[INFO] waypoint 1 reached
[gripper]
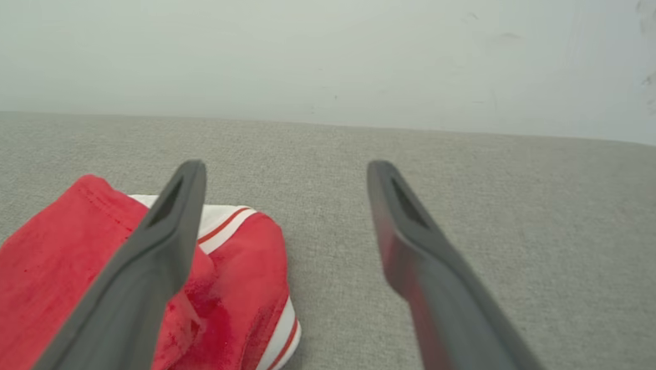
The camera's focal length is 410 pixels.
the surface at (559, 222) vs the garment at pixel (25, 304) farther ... The surface at (559, 222)
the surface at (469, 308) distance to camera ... 73 mm
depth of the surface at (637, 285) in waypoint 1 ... 302 mm
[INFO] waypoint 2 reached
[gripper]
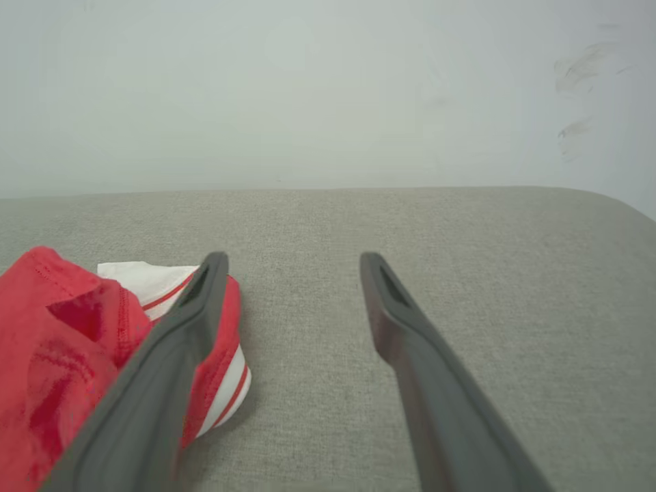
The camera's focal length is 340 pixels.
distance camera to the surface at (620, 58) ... 495 mm
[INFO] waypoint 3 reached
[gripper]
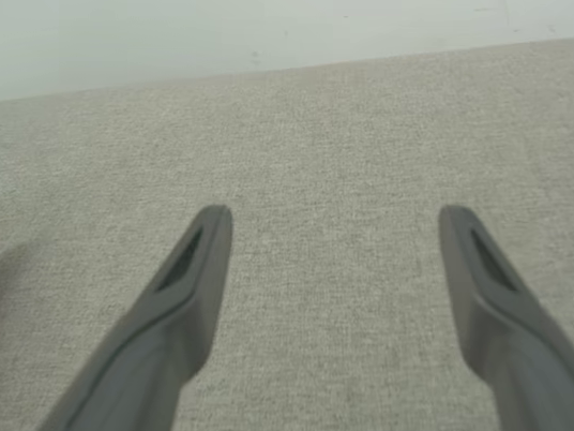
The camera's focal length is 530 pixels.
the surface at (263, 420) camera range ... 188 mm
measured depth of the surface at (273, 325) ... 215 mm
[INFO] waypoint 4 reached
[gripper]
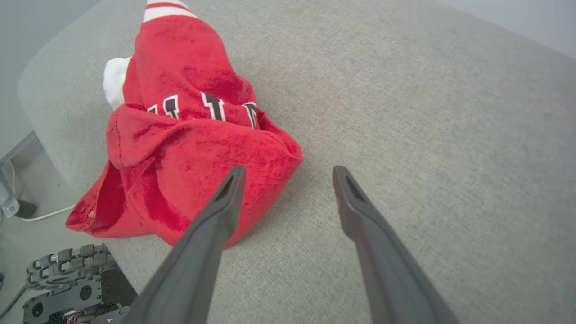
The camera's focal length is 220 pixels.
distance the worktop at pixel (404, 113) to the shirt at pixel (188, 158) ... 191 mm
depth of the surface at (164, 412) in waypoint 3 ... 77 mm
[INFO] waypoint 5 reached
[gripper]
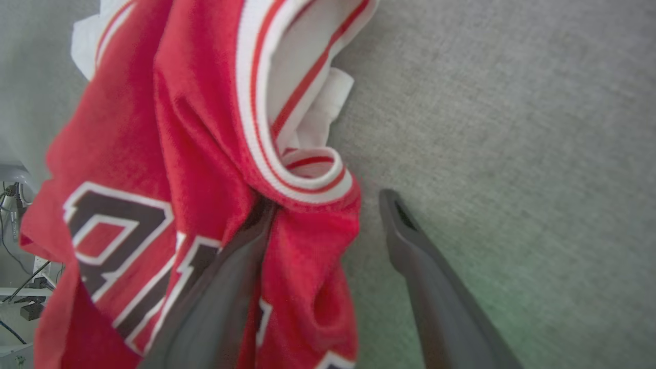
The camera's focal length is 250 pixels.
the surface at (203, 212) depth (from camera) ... 76 mm
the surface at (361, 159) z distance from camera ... 91 mm
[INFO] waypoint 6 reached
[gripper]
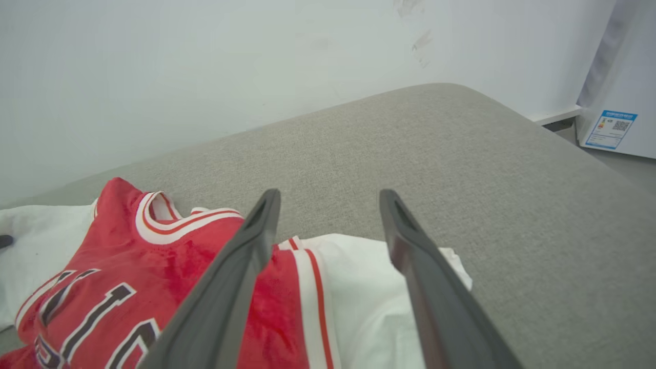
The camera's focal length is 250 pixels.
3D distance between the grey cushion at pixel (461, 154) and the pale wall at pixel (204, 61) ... 491 mm
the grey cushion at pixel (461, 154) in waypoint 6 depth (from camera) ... 266 mm
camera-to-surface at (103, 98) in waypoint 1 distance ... 681 mm
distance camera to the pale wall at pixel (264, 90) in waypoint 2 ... 519 mm
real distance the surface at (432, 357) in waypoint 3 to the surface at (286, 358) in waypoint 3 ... 55 mm
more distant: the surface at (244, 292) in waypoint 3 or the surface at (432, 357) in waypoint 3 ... The surface at (244, 292) in waypoint 3
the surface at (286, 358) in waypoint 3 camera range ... 203 mm
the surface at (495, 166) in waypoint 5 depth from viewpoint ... 80 mm
